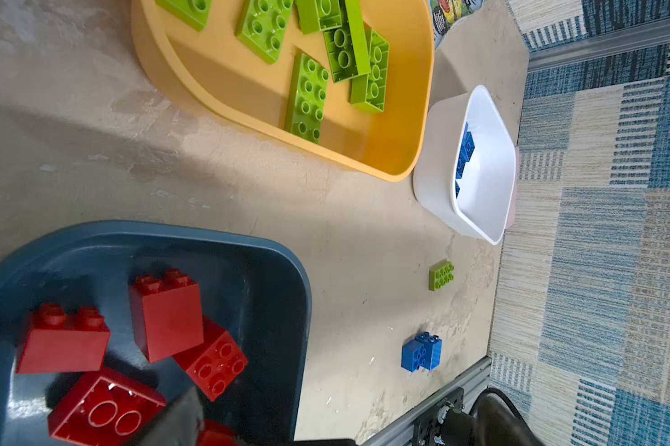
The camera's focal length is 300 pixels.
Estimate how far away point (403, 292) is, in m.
0.419
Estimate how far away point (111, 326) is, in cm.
18.2
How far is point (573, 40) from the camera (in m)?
0.705
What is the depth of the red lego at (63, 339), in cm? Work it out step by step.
Physical size ≈ 2.7 cm
Endpoints: (61, 372), (66, 314)
Apparent size = √((66 − 61)² + (372 − 314)²) = 58 px
Distance = focal length × physical size ÷ apparent size = 300 × 2.7 ÷ 58 = 14.0 cm
